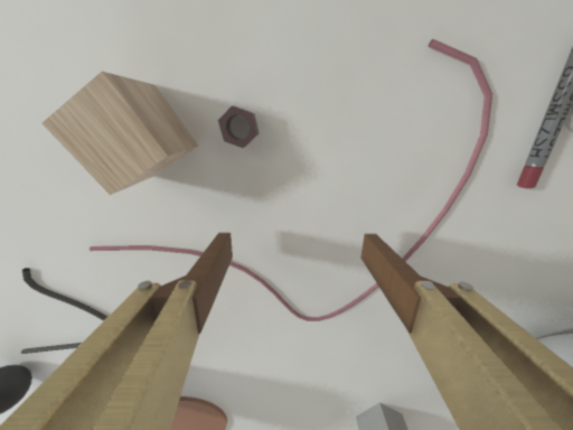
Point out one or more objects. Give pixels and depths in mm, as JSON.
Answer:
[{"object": "coaster", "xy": [198, 416], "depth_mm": 248}, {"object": "nut", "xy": [227, 127], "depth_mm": 123}, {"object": "cube", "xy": [120, 131], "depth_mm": 95}]

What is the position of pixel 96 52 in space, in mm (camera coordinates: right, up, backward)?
(-99, 85, -114)

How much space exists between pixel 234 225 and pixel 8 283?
0.196 metres

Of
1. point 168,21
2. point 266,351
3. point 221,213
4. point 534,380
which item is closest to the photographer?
point 534,380

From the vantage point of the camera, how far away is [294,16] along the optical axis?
4.26 inches

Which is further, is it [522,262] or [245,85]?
[522,262]

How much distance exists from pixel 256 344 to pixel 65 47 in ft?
0.800

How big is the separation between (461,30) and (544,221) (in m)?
0.140

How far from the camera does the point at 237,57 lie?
0.115m

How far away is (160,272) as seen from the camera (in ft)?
0.564

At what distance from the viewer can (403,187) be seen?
14.3 centimetres

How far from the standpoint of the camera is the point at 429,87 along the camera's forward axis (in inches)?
4.73

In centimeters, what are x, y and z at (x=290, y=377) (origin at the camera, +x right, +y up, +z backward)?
(0.4, -16.8, -22.5)

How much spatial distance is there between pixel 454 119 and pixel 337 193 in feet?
0.256

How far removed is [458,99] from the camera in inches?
4.81

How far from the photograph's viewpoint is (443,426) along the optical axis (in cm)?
26.1

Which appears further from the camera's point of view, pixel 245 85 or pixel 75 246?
pixel 75 246

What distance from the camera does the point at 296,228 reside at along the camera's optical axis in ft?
0.511
